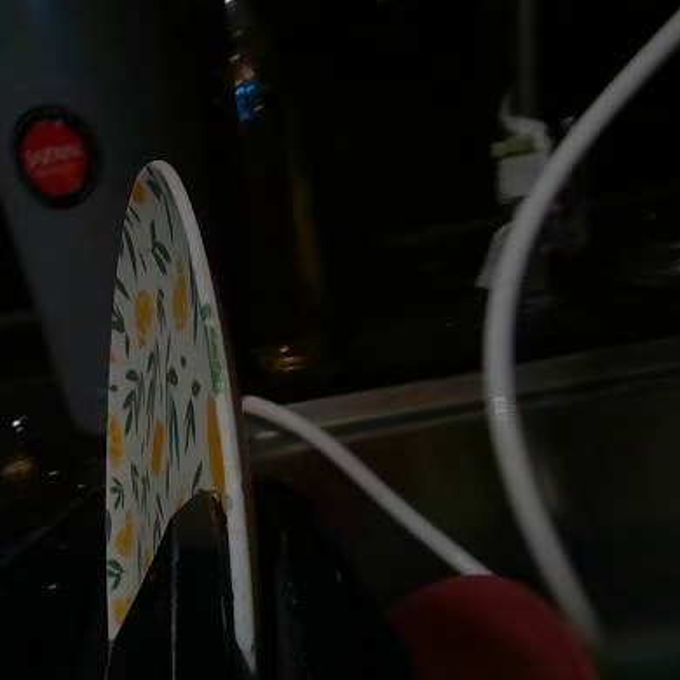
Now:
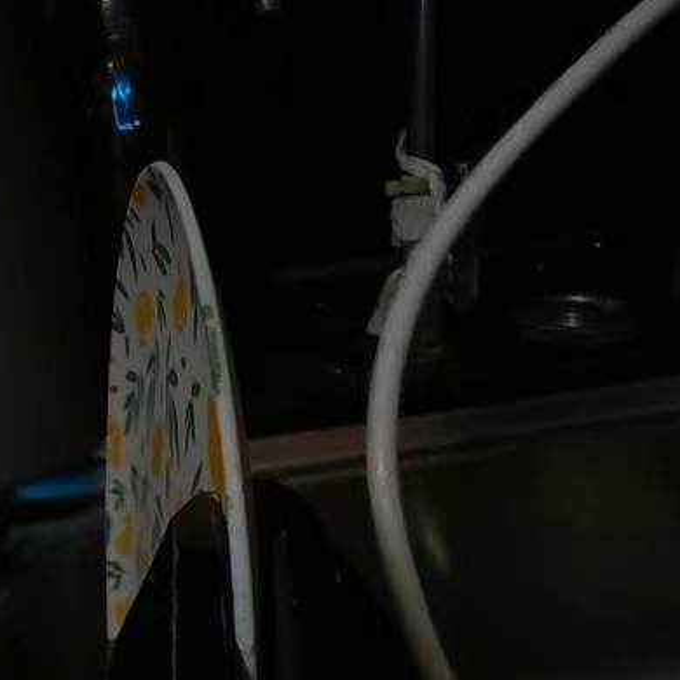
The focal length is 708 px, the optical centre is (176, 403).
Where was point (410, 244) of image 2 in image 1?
[516, 201]
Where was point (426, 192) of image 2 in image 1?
[531, 150]
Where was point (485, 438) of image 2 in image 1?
[599, 379]
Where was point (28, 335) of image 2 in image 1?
hidden
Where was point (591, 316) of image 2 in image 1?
out of view
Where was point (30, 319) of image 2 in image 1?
hidden
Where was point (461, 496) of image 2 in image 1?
[576, 434]
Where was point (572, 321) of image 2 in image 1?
out of view
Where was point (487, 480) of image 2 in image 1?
[602, 419]
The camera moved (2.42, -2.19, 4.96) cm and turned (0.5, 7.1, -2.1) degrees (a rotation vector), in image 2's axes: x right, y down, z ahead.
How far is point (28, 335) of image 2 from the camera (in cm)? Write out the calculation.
Match in image 1: hidden, so can't triangulate
Estimated depth ~ 34.1 cm
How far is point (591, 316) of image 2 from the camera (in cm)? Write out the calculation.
Match in image 1: out of view, so can't triangulate
Estimated depth ~ 44.3 cm
